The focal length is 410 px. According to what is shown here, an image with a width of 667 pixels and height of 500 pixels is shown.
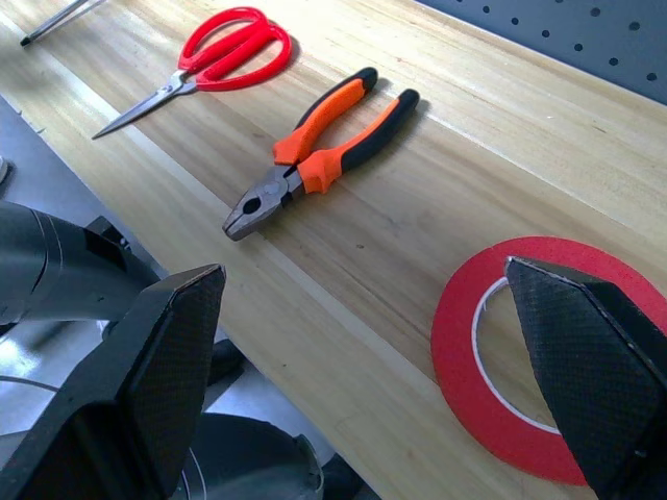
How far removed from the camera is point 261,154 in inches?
11.11

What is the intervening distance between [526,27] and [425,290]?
22.8 cm

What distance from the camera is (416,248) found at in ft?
0.771

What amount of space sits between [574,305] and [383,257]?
0.160m

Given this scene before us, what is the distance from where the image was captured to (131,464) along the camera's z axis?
0.061 metres

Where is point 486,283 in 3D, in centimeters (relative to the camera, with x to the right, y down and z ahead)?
(8.3, 1.8, 21.4)

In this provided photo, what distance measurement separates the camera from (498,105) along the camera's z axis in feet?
0.924

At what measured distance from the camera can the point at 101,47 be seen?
364 mm

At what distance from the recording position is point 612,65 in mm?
276

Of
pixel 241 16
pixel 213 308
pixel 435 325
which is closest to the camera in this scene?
pixel 213 308

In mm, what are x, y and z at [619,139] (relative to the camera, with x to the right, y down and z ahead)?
(186, -70, 256)

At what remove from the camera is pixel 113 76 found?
1.121 ft

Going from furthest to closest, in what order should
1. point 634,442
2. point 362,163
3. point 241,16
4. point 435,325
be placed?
1. point 241,16
2. point 362,163
3. point 435,325
4. point 634,442

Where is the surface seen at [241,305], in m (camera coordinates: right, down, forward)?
(-0.048, 0.031, 0.227)

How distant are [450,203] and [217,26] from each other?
26.7cm

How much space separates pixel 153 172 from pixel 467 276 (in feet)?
0.713

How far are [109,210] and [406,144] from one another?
8.01 inches

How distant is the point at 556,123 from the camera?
0.268 meters

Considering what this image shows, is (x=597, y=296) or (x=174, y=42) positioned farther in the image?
(x=174, y=42)

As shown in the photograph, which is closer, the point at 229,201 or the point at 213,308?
the point at 213,308

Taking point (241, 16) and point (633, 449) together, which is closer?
point (633, 449)

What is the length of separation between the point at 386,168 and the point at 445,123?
0.185 ft

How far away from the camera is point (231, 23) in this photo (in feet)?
1.184
